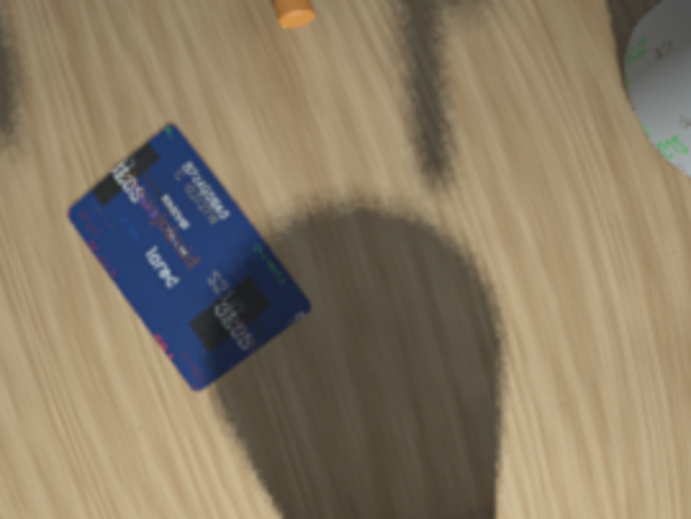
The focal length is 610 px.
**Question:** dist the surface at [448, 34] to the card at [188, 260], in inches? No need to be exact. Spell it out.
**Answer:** five inches

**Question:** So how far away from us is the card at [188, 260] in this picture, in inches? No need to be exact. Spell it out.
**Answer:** eight inches

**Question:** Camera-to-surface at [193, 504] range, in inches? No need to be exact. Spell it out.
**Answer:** eight inches

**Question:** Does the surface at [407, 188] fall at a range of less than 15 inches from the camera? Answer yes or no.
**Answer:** yes

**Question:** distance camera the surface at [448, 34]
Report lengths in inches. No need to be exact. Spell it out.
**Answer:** nine inches

